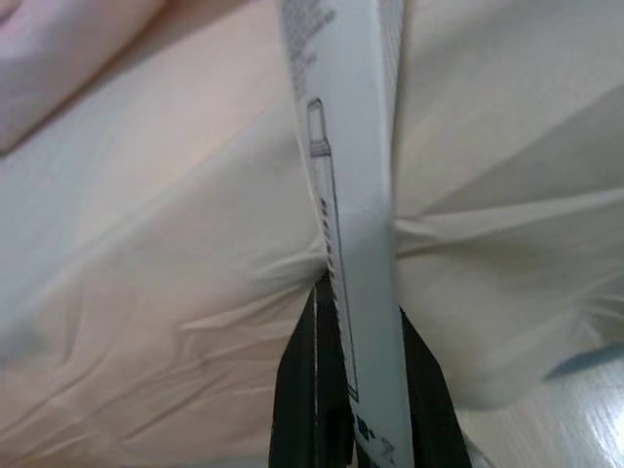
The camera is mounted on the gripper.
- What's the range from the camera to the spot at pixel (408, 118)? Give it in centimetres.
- 8.7 centimetres
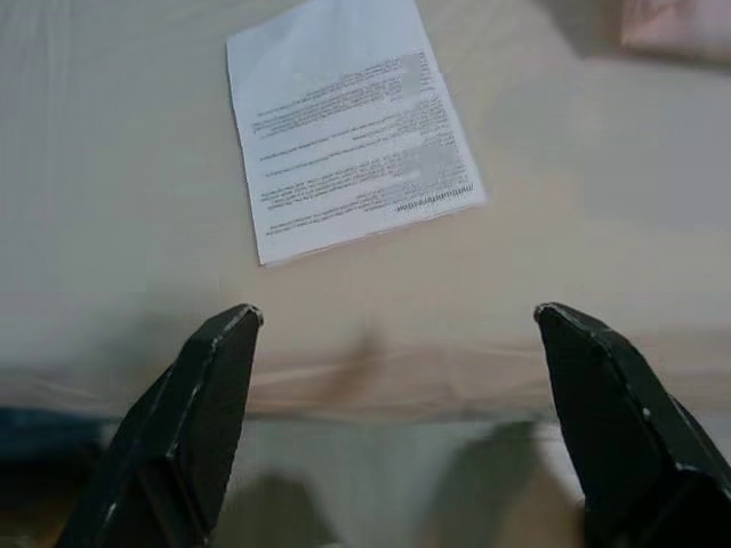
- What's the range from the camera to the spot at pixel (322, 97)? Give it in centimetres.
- 24.8 centimetres
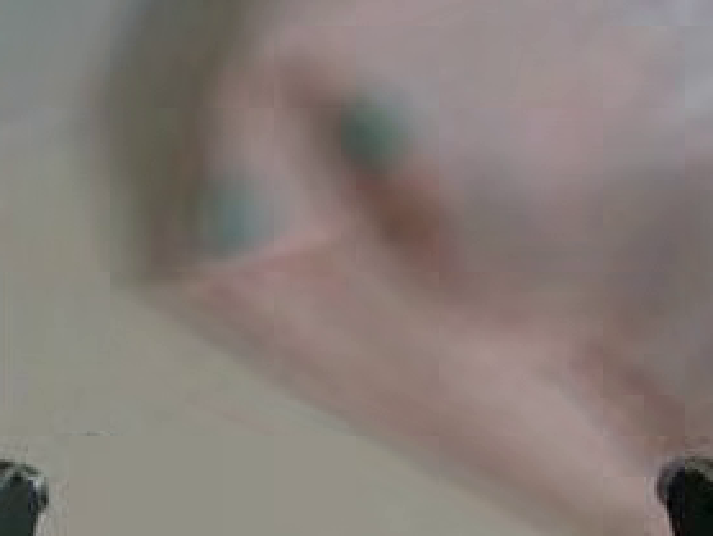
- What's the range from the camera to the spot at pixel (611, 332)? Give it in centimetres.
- 38.7 centimetres
